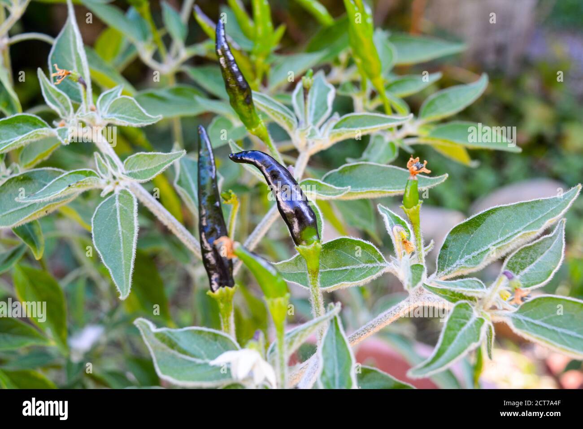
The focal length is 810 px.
Question: The hairy stem at column 152, row 202 — depth?
Answer: I'd estimate 23.5cm.

Question: Distance of the pointed leaf at column 374, row 180 from the lens?
Answer: I'd say 24.3cm.

Question: How far from the camera would you say the spot at pixel column 372, row 170 is?
Answer: I'd estimate 24.5cm.

Question: What is the distance between the camera and the spot at pixel column 122, row 110?
Answer: It's 23.9cm away.

Question: Estimate the camera's range to the spot at pixel column 355, row 8.
Answer: Estimated at 26.4cm.

